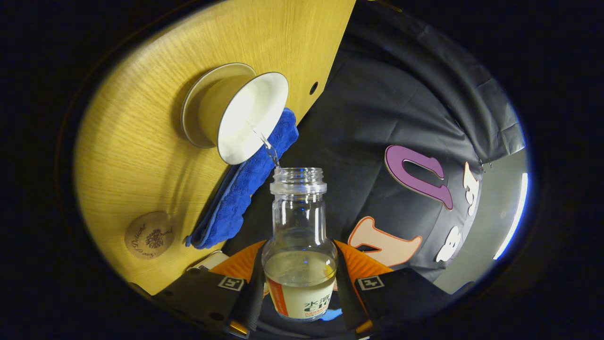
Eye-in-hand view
Quick one: depth of the folded blue cloth at pixel (245, 189), in mm? Answer in JSON.
=> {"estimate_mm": 284}
Quick one: depth of the point at (412, 199), in mm? Answer in JSON.
=> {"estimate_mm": 476}
Quick one: depth of the point at (180, 208), in mm? Answer in JSON.
=> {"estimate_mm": 160}
